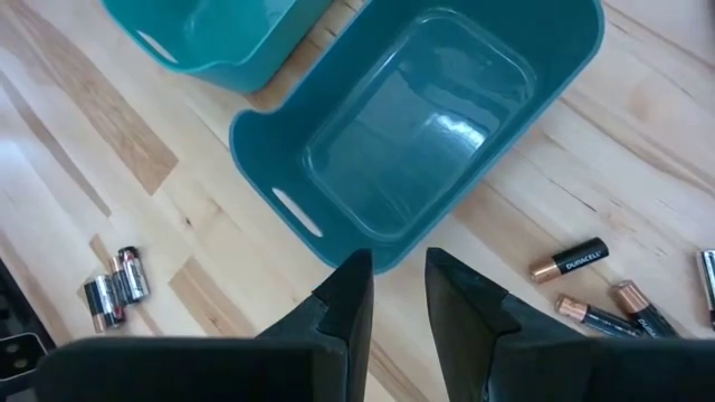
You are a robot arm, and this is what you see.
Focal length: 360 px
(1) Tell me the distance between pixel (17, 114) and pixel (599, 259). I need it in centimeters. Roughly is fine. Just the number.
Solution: 60
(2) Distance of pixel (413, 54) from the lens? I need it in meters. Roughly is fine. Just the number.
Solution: 0.29
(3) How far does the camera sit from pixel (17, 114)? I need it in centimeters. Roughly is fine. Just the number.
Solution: 42
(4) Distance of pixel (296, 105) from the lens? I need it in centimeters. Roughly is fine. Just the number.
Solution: 27
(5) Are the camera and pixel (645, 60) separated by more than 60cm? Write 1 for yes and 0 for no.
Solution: 0
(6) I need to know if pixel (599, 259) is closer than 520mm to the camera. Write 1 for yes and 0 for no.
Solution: 1
